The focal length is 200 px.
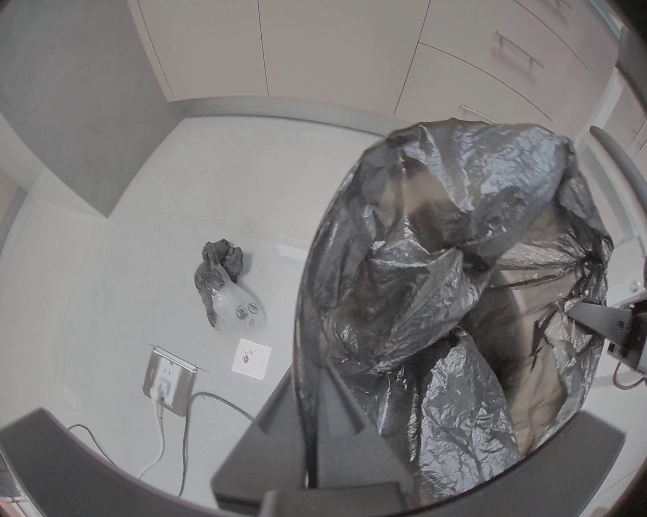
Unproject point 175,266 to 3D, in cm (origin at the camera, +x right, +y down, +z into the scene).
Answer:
(-34.0, 1.8, 38.1)

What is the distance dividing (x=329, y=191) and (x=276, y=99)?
1.289 feet

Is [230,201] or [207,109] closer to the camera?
[230,201]

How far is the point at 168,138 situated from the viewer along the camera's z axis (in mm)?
539

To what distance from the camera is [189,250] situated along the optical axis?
39.8 cm

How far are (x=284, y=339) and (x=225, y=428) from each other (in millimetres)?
221

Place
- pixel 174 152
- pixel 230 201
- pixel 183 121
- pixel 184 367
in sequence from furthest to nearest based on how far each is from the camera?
pixel 183 121 → pixel 174 152 → pixel 230 201 → pixel 184 367

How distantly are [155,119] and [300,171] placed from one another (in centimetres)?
59.0

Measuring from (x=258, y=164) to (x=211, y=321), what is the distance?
0.433 metres

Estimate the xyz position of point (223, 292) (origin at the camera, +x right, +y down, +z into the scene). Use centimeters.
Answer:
(-16.6, 5.7, 29.8)

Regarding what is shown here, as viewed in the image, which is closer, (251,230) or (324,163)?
(251,230)

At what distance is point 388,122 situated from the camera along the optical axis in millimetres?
550

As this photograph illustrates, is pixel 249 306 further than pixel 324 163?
No

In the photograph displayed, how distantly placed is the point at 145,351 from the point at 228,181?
473mm

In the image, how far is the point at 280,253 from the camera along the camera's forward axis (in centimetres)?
41.8

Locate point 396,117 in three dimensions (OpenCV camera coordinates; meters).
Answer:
(0.219, -0.409, 0.486)

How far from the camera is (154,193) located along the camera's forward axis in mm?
447

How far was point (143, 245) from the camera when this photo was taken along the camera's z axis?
0.387 meters

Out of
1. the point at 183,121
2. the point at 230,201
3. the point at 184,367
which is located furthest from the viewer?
the point at 183,121

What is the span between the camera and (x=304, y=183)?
49.6 cm

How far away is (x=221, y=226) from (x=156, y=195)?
26.9 centimetres

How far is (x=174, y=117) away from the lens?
1.766 feet

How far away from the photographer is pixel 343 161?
54.0 centimetres
